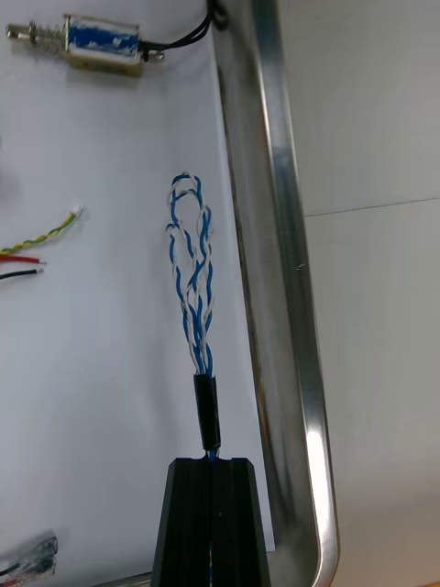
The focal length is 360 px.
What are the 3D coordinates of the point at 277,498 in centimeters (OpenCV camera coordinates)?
(3.4, 10.8, 18.9)

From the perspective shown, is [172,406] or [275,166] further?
[172,406]

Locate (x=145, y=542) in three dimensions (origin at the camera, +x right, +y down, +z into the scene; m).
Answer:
(-0.034, 0.128, 0.184)

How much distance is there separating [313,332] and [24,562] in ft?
0.583

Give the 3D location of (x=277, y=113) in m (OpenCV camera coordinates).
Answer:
(0.026, -0.071, 0.141)

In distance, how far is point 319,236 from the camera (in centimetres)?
18.3

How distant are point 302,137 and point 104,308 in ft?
0.413

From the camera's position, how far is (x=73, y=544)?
0.584 feet

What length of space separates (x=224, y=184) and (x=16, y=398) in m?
0.138

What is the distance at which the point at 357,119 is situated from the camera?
0.588 feet

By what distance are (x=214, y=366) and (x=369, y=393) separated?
89 millimetres

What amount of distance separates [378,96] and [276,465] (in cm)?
19.5

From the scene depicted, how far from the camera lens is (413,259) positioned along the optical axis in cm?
19.3

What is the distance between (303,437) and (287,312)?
0.187 ft

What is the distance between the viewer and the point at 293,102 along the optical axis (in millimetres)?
173

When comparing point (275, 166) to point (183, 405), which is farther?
point (183, 405)

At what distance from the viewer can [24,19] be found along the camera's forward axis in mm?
147

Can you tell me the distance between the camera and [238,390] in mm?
183

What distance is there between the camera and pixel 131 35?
0.143 metres

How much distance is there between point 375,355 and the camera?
7.71 inches
